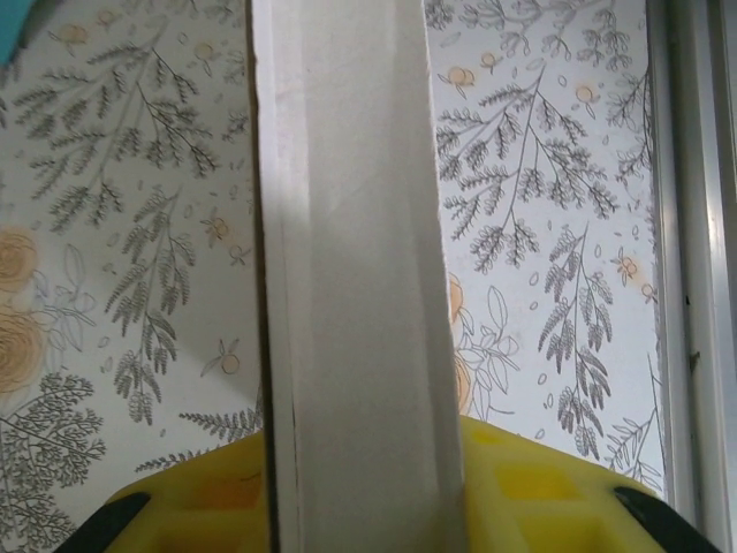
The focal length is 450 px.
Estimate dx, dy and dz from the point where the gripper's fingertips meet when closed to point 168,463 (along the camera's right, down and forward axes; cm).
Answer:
(-9.1, 4.7, 10.1)

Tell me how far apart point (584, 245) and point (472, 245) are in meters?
0.057

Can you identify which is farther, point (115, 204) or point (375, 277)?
point (115, 204)

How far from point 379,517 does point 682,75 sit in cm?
29.2

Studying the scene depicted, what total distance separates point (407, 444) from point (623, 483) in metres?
0.032

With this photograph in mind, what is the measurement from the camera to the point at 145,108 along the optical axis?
0.735 feet

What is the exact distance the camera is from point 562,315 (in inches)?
8.53

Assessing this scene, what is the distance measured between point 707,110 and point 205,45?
0.272 meters

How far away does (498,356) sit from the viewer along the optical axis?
0.211 metres

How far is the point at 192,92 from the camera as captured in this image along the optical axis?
227mm

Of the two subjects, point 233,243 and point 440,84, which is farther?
point 440,84

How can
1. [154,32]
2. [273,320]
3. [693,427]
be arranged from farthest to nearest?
[154,32] → [693,427] → [273,320]

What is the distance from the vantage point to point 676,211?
0.757 feet

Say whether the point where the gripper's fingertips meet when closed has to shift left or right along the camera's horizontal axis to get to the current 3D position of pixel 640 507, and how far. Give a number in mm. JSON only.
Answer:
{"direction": "right", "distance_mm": 34}

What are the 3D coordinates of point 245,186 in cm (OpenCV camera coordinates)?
(-6.2, -4.5, 21.9)

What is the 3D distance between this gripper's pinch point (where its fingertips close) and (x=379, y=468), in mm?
32

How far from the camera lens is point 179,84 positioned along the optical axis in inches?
8.95

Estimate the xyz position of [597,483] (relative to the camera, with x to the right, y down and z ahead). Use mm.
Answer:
(33, 30, 64)

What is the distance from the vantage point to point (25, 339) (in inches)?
7.89

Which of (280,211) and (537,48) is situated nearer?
(280,211)

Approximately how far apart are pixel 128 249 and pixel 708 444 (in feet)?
0.947

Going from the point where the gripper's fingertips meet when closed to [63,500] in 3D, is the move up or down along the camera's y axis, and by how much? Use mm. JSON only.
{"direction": "down", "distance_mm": 61}

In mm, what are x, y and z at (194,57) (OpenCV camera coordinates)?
(-93, -114, 231)

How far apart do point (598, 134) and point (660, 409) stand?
5.59 inches

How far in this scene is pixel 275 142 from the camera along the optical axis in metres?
0.067

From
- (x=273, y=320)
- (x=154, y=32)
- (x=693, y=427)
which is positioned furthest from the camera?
(x=154, y=32)

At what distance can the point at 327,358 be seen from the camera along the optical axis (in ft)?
0.208
